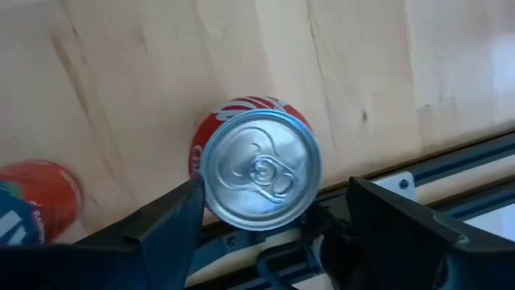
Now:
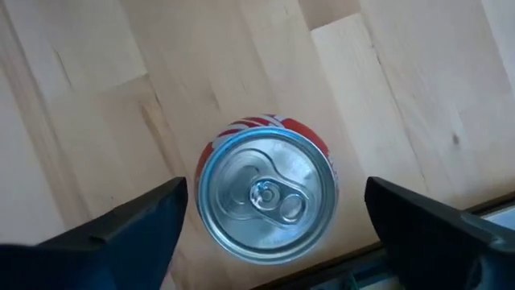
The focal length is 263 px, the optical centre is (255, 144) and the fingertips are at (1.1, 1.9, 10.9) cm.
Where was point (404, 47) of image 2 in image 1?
[335, 24]
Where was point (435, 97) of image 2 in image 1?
[354, 77]
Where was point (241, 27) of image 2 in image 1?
out of view
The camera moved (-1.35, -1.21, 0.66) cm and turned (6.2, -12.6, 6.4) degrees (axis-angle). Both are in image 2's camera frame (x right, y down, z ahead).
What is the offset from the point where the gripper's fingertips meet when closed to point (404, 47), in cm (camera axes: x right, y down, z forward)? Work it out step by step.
Same point in image 1: (335, 24)
Lens distortion: small, but the parallax is too slight for a reliable depth
Depth ≈ 22.1 cm
Right of the camera ≈ 12.7 cm
Down from the camera ≈ -8.3 cm
From the fingertips = (right, down, depth) - fingertips = (12.7, -8.3, 22.1) - (1.1, 1.9, 10.9) = (11.6, -10.2, 11.2) cm
Would the fingertips close on that exact spot? no
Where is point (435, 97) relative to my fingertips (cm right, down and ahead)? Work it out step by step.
Same point in image 1: (354, 77)
Lens distortion: small, but the parallax is too slight for a reliable depth
Depth ≈ 22.2 cm
Right of the camera ≈ 15.4 cm
Down from the camera ≈ -4.0 cm
From the fingertips = (right, down, depth) - fingertips = (15.4, -4.0, 22.2) - (1.1, 1.9, 10.9) = (14.3, -5.9, 11.3) cm
Would the fingertips close on that exact spot? no
